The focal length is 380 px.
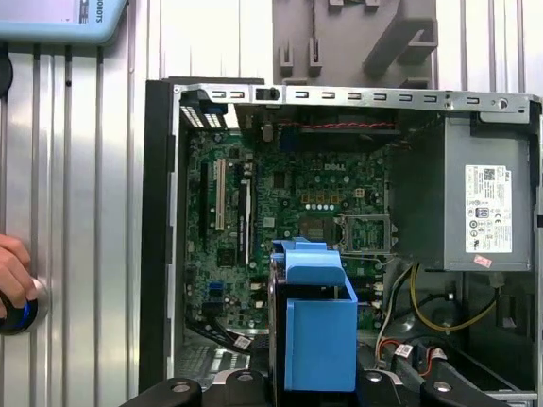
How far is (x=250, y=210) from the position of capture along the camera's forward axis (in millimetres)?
395

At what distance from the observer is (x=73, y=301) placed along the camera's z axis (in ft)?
1.55

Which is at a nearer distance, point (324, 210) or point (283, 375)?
point (283, 375)

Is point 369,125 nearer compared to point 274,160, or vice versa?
point 369,125

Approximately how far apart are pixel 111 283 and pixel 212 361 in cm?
17.2

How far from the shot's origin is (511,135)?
32.9cm

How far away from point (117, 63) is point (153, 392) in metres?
0.48

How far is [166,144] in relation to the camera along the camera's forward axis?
30.9cm

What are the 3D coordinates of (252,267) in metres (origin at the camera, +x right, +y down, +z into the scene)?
(-0.023, 0.079, 0.458)

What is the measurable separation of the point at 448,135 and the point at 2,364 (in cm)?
57.7

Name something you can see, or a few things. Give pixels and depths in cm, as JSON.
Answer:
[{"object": "blue carrier", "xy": [318, 341], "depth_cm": 10.9}, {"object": "motherboard", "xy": [290, 213], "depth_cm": 46.4}]

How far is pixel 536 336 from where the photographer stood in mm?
314

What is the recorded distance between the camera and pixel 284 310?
0.11 meters

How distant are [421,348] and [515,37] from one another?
43.1 centimetres

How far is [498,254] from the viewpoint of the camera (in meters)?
0.33

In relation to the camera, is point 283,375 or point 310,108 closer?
point 283,375

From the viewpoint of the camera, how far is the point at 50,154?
0.48m

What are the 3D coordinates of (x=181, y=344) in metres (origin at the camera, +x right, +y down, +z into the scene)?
(-0.099, 0.156, 0.414)
